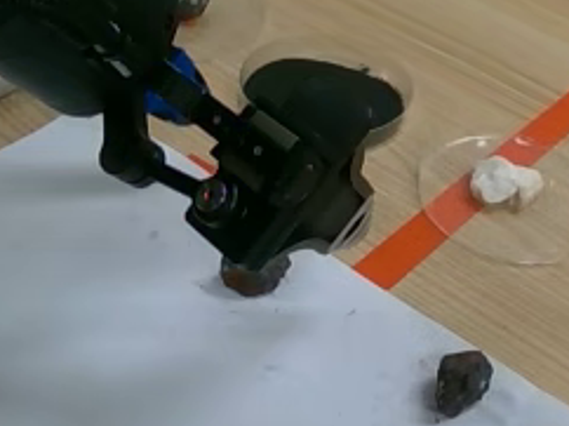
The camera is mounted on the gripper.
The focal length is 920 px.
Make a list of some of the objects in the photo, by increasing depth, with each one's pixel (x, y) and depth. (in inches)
- dark rock: [462, 380]; 13.6 in
- dark rock: [248, 283]; 15.0 in
- white crumpled piece: [497, 182]; 17.3 in
- clear petri dish: [276, 69]; 19.5 in

